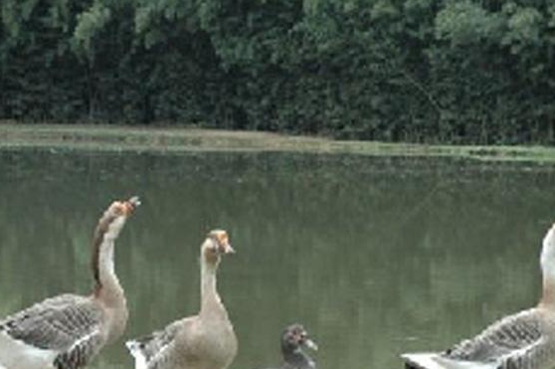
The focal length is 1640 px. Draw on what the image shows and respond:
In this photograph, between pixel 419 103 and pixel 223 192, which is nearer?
pixel 223 192

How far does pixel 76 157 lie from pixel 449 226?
52.7 ft

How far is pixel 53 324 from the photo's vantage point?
33.6 ft

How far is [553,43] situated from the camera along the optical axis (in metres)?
44.4

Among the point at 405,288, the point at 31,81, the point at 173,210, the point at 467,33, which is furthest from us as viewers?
the point at 31,81

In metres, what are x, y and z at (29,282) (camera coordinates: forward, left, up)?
(18.44, 2.78, -1.11)

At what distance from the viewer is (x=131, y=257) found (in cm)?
2078

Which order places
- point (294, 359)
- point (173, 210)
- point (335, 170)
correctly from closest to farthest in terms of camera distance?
point (294, 359), point (173, 210), point (335, 170)

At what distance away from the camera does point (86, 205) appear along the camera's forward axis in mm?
27066

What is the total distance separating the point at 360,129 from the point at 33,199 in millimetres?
22427

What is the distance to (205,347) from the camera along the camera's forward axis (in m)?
9.51

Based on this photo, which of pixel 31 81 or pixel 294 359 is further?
pixel 31 81

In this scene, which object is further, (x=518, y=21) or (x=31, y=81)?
(x=31, y=81)

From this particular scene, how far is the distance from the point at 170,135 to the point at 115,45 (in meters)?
6.18

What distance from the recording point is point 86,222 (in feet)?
80.4

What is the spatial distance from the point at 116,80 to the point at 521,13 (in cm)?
1472

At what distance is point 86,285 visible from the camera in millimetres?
18076

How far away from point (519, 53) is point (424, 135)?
4.84 m

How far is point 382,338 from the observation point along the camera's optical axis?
15.6m

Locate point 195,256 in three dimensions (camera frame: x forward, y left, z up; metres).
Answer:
(20.74, 1.04, -0.91)

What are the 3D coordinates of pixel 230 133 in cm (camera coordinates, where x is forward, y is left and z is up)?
(4849, 139, 149)

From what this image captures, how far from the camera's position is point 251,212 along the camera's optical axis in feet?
87.1

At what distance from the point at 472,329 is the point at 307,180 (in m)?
17.7
